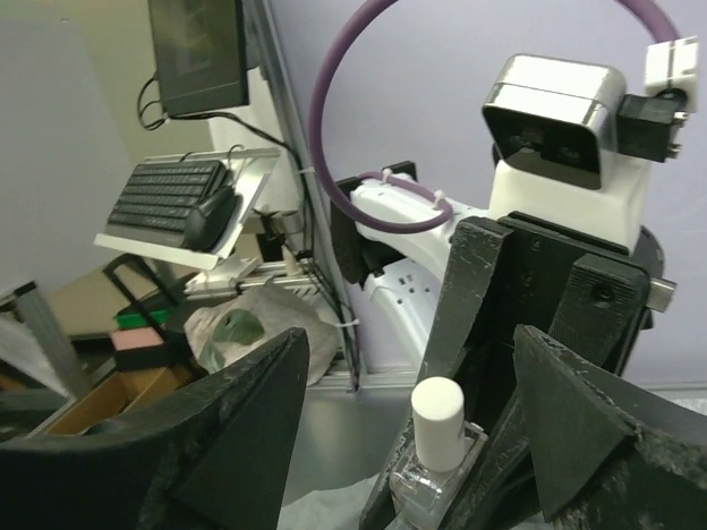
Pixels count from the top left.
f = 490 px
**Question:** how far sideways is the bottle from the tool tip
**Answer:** 0.7 centimetres to the right.

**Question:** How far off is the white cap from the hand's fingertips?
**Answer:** 1.9 centimetres.

